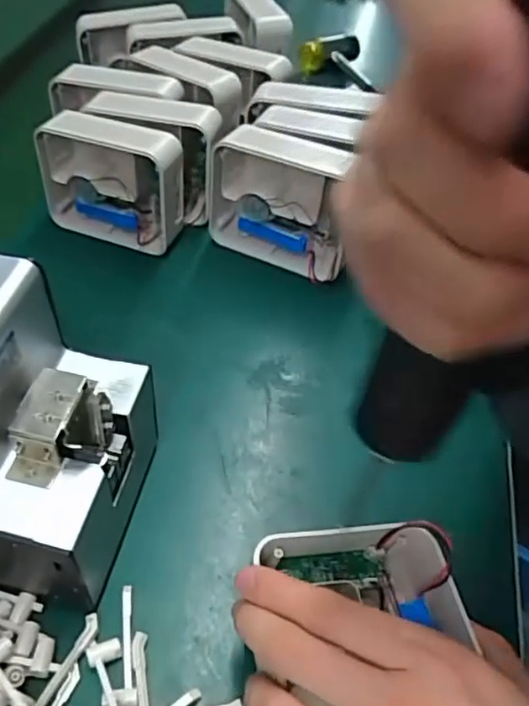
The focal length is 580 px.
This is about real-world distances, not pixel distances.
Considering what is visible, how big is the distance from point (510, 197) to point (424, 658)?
0.17 meters

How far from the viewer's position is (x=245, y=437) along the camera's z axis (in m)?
0.41

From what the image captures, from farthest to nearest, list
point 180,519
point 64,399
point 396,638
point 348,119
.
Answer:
point 348,119
point 180,519
point 64,399
point 396,638

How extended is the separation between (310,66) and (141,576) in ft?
2.31

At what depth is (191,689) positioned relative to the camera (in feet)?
0.96

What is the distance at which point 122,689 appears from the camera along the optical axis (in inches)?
11.07

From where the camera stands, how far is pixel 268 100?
1.786 ft

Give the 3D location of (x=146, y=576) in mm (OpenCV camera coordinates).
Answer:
(-70, 133, 329)

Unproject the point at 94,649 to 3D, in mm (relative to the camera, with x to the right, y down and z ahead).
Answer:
(-91, 159, 291)

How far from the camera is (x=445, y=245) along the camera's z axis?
153mm

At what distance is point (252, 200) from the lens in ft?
1.68

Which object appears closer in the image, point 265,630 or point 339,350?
point 265,630

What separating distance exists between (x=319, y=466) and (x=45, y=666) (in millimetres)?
206

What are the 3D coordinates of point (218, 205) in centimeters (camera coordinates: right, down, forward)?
(-4.5, -13.2, 54.7)

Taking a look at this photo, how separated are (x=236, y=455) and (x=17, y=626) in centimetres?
17.4

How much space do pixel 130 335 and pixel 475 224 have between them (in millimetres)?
374

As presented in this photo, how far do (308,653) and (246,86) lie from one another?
51.3 cm

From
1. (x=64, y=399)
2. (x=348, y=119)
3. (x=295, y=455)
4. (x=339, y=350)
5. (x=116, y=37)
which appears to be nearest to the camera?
(x=64, y=399)

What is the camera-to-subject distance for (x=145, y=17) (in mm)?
655

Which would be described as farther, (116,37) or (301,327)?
(116,37)

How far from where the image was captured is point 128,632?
11.92 inches

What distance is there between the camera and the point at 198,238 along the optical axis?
1.835 ft

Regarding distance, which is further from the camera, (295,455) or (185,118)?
(185,118)
